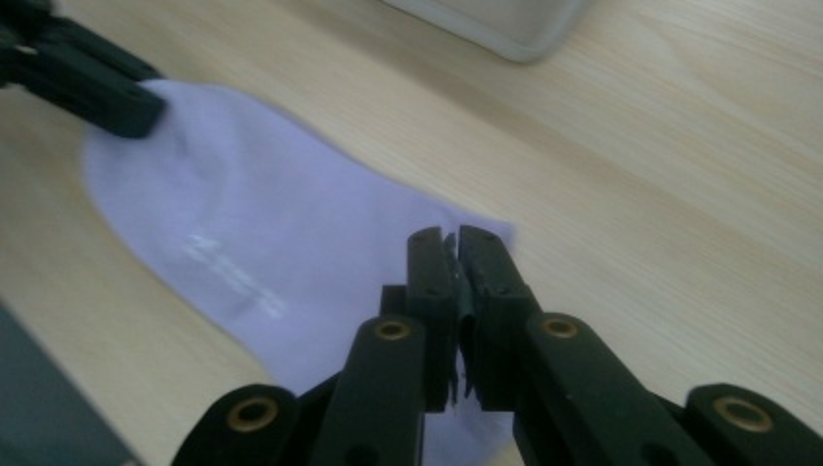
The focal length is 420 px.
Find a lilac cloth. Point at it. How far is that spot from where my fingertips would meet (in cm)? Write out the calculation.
Where the fingertips would meet: pixel (444, 257), depth ≈ 11.2 cm
Lilac cloth: pixel (266, 226), depth ≈ 17.0 cm
Ahead = object depth - fingertip depth = 17.0 - 11.2 = 5.8 cm
Right of the fingertips ≈ -6.7 cm
Down from the fingertips ≈ -0.9 cm
Straight-line distance = sqrt(ahead^2 + right^2 + down^2) = sqrt(5.8^2 + (-6.7)^2 + (-0.9)^2) = 8.9 cm
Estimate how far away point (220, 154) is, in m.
0.183
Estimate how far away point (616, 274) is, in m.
0.149
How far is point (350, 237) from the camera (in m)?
0.165
